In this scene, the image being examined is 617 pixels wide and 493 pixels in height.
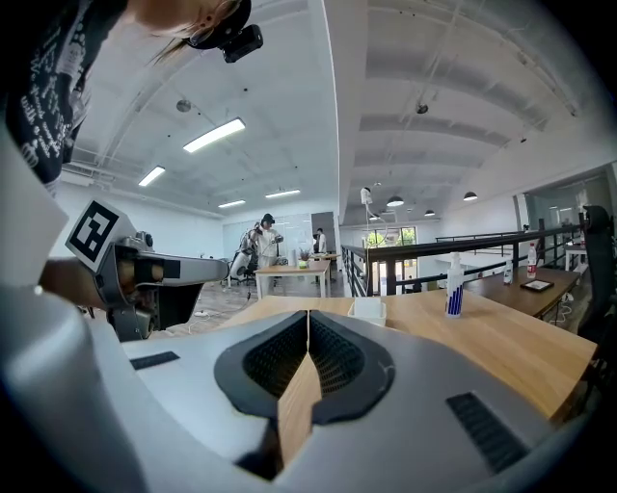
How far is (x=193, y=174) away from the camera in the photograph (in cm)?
385.3

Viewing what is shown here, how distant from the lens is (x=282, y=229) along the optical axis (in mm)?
5590

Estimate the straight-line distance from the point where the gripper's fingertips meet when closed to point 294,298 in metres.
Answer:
0.762

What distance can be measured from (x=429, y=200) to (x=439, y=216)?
77.2 centimetres

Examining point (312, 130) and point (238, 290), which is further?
point (238, 290)

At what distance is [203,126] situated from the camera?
7.140 ft

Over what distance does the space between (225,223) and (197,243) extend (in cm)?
148.8

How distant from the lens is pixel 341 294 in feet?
9.102

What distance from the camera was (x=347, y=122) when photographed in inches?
42.36

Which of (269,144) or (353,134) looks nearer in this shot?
(353,134)

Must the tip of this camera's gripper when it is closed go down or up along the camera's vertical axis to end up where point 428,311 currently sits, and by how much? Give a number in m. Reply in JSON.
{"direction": "down", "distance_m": 0.227}

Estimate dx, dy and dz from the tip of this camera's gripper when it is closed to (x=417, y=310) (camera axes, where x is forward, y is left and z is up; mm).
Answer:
(398, -467, -229)

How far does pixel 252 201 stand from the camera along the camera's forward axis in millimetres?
5867

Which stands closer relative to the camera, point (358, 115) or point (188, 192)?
point (358, 115)

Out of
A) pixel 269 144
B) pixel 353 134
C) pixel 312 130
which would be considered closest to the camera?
pixel 353 134

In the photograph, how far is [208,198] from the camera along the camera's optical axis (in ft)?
17.728

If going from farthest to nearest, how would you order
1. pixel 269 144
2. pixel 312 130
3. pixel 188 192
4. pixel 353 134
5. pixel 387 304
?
pixel 188 192
pixel 269 144
pixel 312 130
pixel 353 134
pixel 387 304

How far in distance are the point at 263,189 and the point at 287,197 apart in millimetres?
1117

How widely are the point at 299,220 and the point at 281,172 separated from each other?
187.9 cm

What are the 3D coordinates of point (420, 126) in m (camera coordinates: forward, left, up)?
(2.311, -2.560, 2.705)

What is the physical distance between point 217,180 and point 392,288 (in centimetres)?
593.2

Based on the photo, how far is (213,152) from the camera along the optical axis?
3155 millimetres

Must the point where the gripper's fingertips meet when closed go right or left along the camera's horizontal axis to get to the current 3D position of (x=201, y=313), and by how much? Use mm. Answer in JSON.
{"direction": "left", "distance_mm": 1783}

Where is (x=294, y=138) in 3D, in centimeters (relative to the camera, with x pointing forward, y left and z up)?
(315.7, 36.7, 263.7)

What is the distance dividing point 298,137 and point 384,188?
4.007 meters

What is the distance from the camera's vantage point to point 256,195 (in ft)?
19.226

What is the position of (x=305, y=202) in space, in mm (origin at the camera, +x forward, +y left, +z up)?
(5568, 164, 1618)
